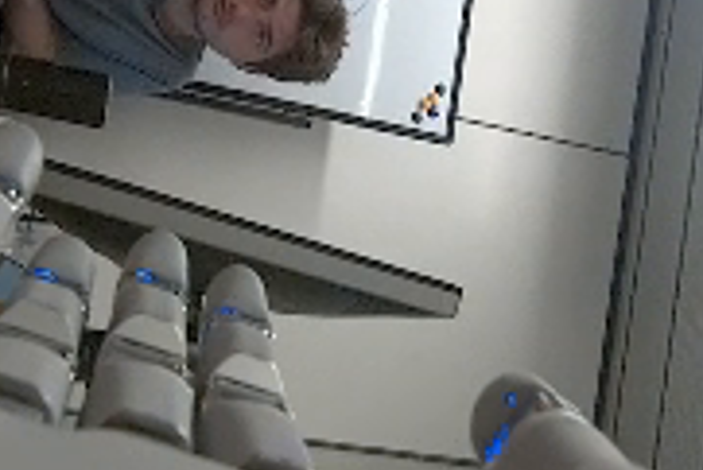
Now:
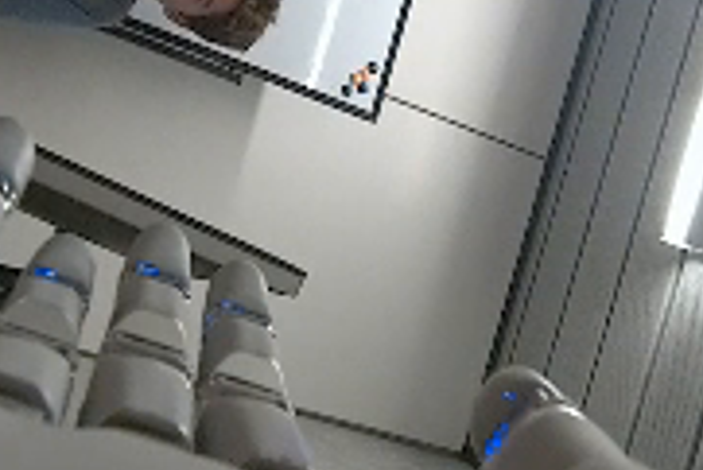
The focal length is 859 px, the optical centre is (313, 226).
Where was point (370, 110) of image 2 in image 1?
[444, 134]
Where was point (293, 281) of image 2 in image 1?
[449, 303]
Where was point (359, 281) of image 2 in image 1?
hidden
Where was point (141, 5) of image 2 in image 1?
[206, 63]
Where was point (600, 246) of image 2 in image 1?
out of view
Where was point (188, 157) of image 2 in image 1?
[264, 212]
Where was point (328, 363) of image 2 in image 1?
[427, 391]
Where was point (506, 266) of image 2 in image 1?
[604, 272]
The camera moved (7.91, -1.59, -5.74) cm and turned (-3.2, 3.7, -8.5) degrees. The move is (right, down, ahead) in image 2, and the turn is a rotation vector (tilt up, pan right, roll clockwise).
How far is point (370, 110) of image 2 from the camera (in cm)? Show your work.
In image 1: (444, 134)
Lens distortion: small, but non-square pixels can throw off triangulation
Depth by eye ≈ 221.5 cm
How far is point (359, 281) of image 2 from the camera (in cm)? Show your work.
In image 1: hidden, so can't triangulate
Depth by eye ≈ 248.7 cm
